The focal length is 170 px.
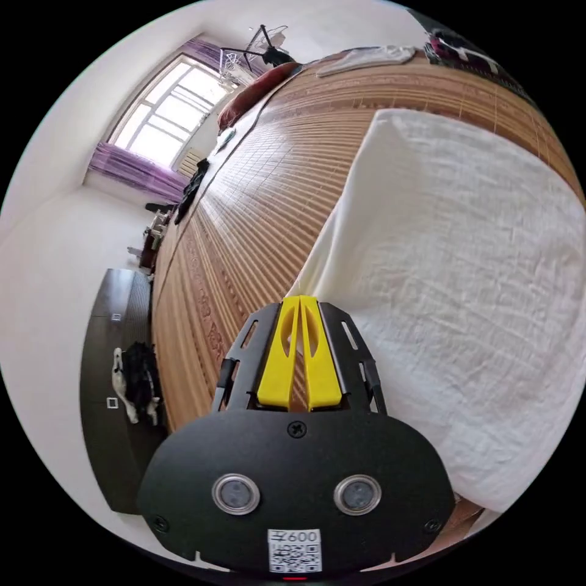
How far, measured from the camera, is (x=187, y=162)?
2684mm

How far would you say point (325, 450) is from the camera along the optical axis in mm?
40

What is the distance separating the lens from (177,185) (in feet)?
9.250

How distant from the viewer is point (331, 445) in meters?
0.041

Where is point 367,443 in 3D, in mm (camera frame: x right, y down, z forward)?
(23, 46, 41)

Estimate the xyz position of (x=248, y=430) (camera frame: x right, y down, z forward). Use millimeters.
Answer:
(-16, 43, 45)

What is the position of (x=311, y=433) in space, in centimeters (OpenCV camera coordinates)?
(0.5, 4.3, 4.5)

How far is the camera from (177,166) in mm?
2643

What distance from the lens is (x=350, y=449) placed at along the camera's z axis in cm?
4.0

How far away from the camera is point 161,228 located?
188.1 cm

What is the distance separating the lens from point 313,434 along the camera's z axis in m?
0.045

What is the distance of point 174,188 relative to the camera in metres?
2.844
